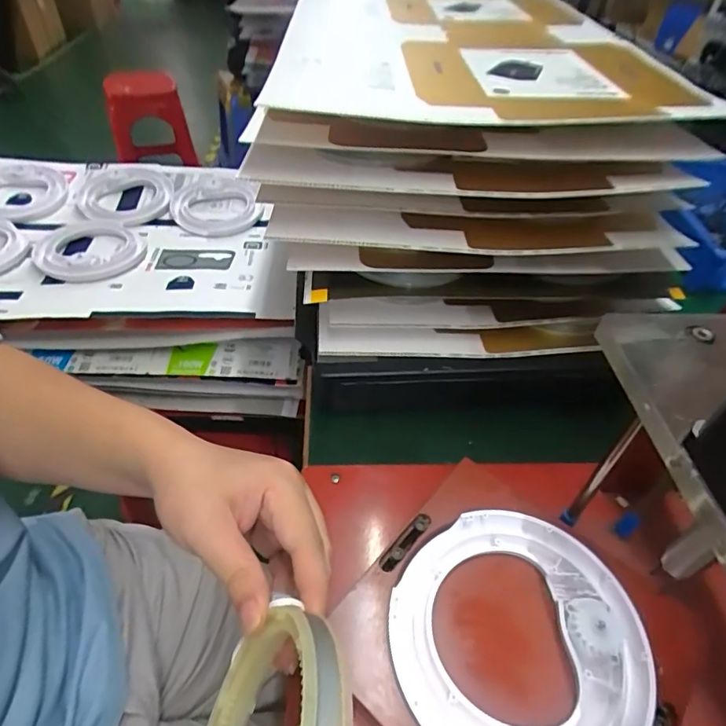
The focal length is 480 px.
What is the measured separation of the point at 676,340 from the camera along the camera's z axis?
0.203 meters

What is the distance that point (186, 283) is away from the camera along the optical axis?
0.607m

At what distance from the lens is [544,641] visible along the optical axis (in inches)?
10.26

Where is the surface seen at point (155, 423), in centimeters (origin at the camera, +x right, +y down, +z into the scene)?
(-14.5, 4.2, 33.6)

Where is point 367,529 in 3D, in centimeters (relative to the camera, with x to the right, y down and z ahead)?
(0.3, 12.4, 36.0)

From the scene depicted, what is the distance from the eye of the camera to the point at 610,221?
0.356m

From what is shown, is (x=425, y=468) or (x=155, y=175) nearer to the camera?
(x=425, y=468)

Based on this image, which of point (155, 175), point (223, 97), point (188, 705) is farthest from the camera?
point (223, 97)

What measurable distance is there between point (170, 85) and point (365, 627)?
2.100m

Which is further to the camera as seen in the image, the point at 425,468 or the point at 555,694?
the point at 425,468

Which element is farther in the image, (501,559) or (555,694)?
(501,559)

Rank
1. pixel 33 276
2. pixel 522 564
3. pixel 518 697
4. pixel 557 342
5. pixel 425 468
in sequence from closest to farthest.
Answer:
1. pixel 518 697
2. pixel 522 564
3. pixel 425 468
4. pixel 557 342
5. pixel 33 276

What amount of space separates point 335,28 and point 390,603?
0.620 metres

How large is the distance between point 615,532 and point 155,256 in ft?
2.001

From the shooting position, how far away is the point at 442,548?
295 millimetres

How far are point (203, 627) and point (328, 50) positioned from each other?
70.9 cm

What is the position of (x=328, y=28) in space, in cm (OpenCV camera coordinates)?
(-4.3, -41.0, 59.1)

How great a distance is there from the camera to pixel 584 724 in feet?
0.761

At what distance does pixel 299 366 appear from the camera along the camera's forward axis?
2.119 ft

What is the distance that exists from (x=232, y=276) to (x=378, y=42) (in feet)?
1.040

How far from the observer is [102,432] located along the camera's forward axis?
0.337 m

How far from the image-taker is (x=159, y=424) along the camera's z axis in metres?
0.336

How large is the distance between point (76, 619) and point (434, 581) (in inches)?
13.83
